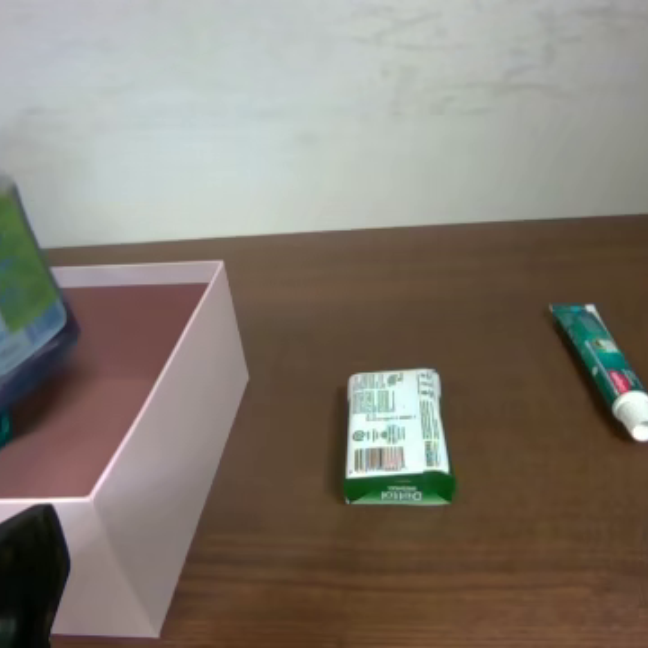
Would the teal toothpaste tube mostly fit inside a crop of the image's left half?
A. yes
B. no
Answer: B
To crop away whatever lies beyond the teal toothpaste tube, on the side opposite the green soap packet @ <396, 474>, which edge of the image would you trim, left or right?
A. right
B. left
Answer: A
